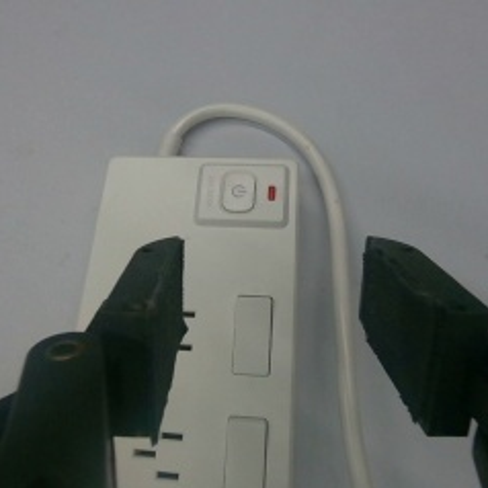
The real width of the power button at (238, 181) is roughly 14 millimetres.
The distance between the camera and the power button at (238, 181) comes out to 186 millimetres.
